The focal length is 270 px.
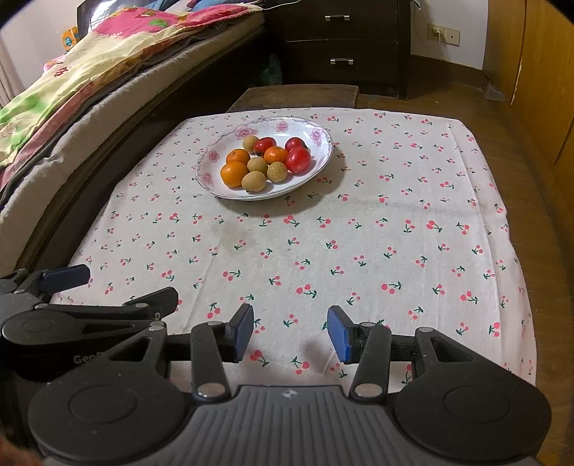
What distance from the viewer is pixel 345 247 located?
0.272 meters

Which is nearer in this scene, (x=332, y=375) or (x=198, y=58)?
(x=332, y=375)

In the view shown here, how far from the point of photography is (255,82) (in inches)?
33.21

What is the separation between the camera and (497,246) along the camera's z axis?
231mm

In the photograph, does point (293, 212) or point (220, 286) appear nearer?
point (220, 286)

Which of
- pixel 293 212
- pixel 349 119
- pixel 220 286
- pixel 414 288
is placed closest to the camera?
pixel 414 288

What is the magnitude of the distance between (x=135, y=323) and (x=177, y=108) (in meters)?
0.573

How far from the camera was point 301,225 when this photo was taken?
11.72 inches

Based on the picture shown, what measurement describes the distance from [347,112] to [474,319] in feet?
1.239

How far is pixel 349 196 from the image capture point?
308mm

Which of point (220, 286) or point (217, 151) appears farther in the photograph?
point (217, 151)

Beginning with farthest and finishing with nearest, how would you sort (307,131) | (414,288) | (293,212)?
(307,131)
(293,212)
(414,288)

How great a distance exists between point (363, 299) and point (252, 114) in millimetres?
413

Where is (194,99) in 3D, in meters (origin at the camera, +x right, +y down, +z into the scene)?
(-0.241, -0.380, 0.568)

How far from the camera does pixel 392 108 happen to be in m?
0.905

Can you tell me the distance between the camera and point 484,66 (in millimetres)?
860

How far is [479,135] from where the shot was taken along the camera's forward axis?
767 millimetres

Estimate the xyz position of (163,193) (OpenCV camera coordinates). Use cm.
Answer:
(-19.5, -8.6, 37.1)

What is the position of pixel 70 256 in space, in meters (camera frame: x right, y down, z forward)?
(-0.359, 0.012, 0.326)

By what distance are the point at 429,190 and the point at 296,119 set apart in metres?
0.219

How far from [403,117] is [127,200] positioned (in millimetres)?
482

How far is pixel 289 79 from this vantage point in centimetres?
100.2

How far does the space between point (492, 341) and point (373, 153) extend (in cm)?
28.3
